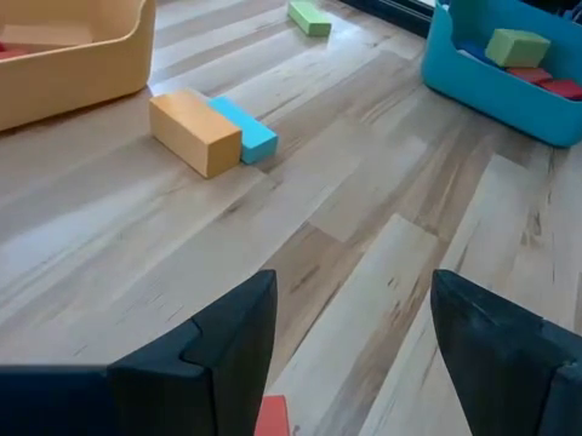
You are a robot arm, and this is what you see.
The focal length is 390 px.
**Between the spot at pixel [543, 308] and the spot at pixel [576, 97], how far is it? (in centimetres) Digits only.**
29.9

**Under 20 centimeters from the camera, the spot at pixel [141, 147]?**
no

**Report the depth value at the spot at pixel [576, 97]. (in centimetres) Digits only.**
40.7

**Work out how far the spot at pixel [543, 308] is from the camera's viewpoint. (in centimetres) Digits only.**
23.5

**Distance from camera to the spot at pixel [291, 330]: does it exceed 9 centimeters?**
yes

